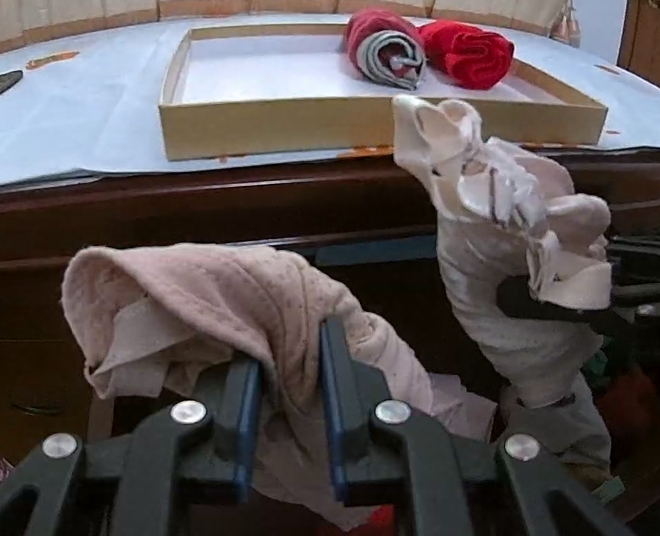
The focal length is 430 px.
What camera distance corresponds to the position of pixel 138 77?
29.3cm

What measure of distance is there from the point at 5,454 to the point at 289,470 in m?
0.564

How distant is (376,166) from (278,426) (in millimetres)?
137

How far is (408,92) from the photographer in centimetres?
28.5

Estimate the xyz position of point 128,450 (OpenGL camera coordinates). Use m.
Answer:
(-0.033, -0.032, -0.062)

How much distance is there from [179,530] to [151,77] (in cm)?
33.0

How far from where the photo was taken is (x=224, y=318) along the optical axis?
0.095 metres

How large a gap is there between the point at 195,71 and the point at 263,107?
6.40 inches

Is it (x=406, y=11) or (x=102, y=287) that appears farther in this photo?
(x=406, y=11)

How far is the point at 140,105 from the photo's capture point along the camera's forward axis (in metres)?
0.242

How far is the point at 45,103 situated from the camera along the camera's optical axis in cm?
25.4

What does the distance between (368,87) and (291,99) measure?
123 mm

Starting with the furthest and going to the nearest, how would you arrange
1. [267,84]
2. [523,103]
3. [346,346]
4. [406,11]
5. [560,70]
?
[406,11], [560,70], [267,84], [523,103], [346,346]

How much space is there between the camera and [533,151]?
222 mm

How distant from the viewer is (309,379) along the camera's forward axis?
4.04 inches

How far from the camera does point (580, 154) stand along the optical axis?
231mm

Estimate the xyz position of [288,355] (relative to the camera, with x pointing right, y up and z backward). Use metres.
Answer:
(-0.010, -0.022, -0.102)

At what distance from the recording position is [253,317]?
0.330ft

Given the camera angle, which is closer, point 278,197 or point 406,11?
point 278,197

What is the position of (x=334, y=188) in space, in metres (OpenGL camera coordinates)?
(0.002, 0.038, -0.200)

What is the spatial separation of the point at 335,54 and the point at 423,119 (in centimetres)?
27.4

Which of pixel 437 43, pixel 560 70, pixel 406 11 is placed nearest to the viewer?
pixel 437 43

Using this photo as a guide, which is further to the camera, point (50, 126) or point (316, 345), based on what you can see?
point (50, 126)
